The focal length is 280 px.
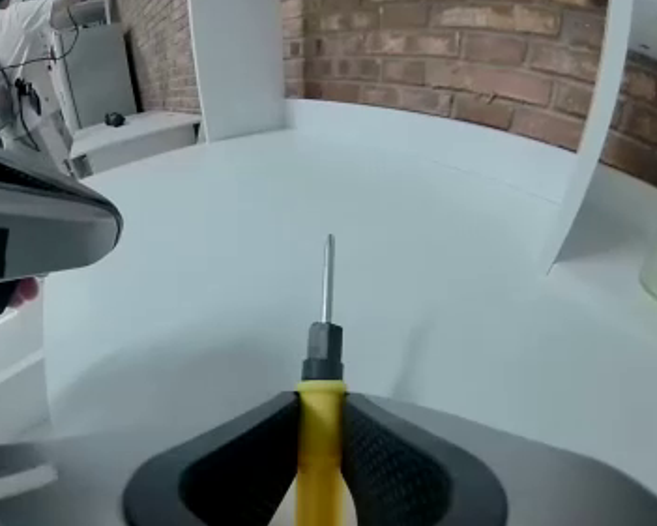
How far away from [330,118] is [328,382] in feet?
2.10

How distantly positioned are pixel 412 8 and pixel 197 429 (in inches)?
27.95

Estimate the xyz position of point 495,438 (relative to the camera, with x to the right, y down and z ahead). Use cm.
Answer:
(9.1, 9.6, 12.7)

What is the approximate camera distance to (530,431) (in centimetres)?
12.2

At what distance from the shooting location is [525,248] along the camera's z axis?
260 mm

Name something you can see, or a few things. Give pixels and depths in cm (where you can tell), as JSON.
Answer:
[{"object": "screwdriver", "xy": [319, 485], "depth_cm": 9.7}, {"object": "person", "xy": [19, 19]}]

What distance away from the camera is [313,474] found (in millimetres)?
98

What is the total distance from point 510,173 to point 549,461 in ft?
1.37

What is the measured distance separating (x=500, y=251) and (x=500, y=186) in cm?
21.3

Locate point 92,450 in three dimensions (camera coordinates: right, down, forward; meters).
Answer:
(-0.132, 0.105, 0.113)

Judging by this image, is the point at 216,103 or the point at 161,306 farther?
the point at 216,103

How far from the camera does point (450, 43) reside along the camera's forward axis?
1.412 feet

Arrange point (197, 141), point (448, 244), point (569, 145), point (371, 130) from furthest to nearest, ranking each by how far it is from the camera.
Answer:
point (197, 141)
point (371, 130)
point (569, 145)
point (448, 244)

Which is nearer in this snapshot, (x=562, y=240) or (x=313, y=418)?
(x=313, y=418)

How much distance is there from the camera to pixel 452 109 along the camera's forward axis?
19.45 inches

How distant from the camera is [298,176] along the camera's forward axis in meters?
0.41

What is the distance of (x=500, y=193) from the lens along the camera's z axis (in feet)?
1.24

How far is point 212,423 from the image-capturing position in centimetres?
13.4
